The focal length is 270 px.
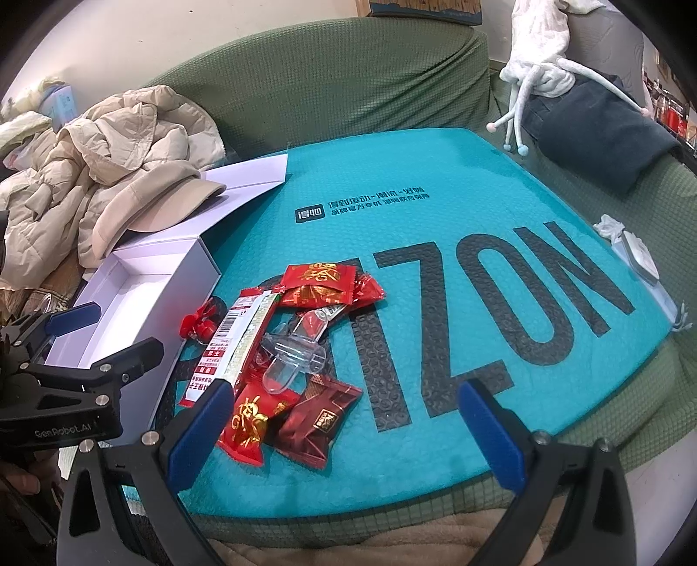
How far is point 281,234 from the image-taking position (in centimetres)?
32.3

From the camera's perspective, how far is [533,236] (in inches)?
10.60

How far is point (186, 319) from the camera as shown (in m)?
0.22

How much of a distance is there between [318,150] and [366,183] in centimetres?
20.3

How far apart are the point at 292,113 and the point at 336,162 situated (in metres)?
0.22

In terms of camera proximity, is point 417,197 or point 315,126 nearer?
point 417,197

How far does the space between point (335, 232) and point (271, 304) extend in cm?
12.7

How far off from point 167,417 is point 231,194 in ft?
1.11

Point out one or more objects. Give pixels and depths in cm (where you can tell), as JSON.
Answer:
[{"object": "dark red sachet", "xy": [320, 418], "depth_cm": 17.2}, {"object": "clear plastic scoop", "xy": [292, 361]}]

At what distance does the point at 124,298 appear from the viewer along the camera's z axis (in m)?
0.30

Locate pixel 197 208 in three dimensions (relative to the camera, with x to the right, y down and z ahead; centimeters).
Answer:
(-21.9, -14.0, 33.8)

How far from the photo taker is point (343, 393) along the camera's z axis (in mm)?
190

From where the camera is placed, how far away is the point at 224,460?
167mm

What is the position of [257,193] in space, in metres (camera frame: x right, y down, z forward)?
(-0.131, -0.163, 0.359)

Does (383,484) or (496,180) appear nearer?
(383,484)

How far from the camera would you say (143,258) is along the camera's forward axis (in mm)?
294

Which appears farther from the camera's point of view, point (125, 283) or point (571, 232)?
point (125, 283)

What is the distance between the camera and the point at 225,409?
98 mm
